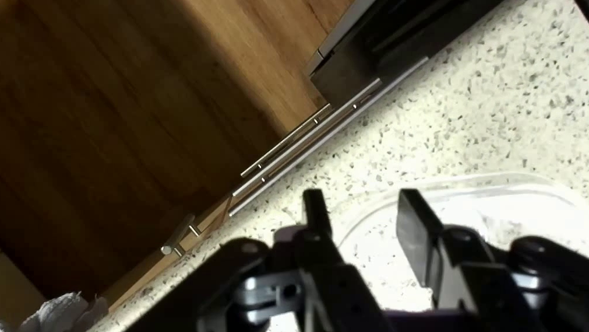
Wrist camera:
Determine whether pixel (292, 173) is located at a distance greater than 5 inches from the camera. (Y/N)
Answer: Y.
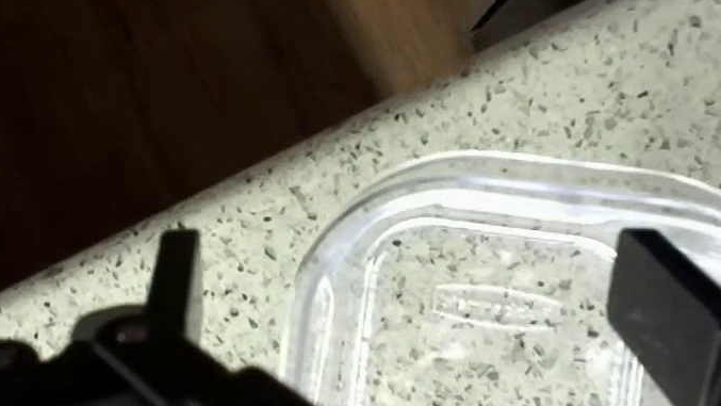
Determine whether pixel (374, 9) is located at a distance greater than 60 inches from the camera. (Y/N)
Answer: N.
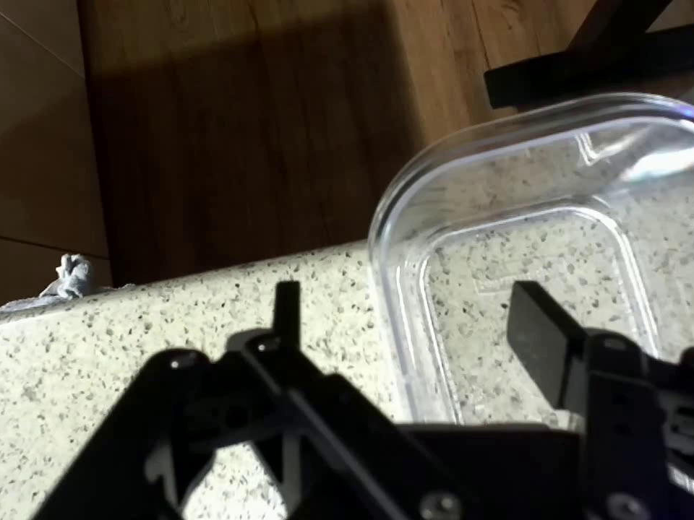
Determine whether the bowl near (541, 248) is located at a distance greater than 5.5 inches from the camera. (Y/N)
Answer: Y.
